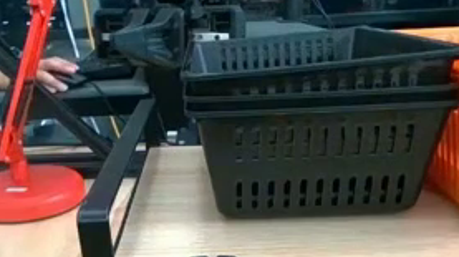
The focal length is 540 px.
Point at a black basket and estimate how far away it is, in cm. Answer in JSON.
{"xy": [327, 161], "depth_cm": 22.9}
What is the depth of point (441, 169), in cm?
25.5
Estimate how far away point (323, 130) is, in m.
0.221
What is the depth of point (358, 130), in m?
0.221
